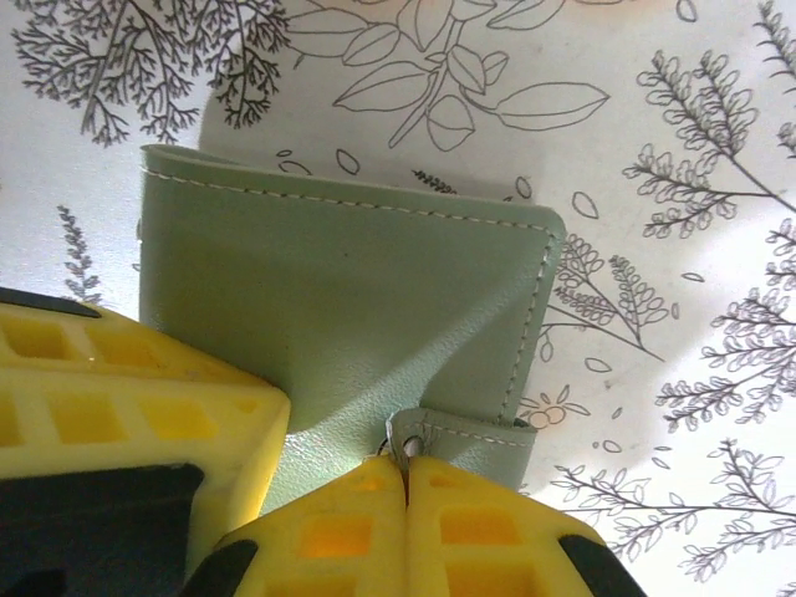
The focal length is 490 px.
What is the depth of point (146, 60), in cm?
8.7
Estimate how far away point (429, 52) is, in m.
0.087
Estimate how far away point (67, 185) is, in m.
0.095
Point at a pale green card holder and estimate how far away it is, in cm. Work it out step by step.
Position in the image: (388, 305)
Endpoints: (141, 316), (526, 374)
Span in pixels = sqrt((526 - 141)^2 + (374 - 316)^2) = 389 px
True span ≈ 7.4 cm
Depth = focal length * true span / span in pixels = 490 * 7.4 / 389 = 9.3 cm
